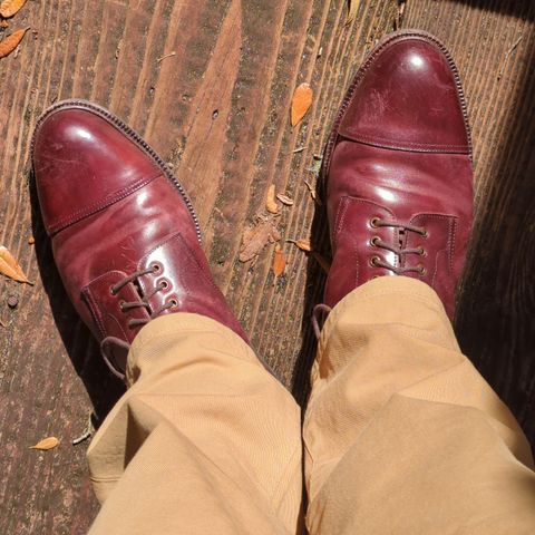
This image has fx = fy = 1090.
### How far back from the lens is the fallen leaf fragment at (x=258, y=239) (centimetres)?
In this image, the depth of the fallen leaf fragment at (x=258, y=239) is roughly 83.5 cm.

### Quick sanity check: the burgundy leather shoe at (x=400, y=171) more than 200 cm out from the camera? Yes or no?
No

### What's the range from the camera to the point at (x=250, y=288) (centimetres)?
Relative to the camera, the point at (x=250, y=288) sits at a depth of 84.3 cm.

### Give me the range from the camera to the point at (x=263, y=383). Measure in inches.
The camera sees the point at (x=263, y=383) at a depth of 28.4 in.

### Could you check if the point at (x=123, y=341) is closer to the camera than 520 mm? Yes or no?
No

